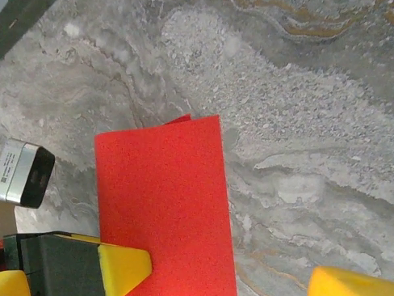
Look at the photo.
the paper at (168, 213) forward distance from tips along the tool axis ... 115 mm
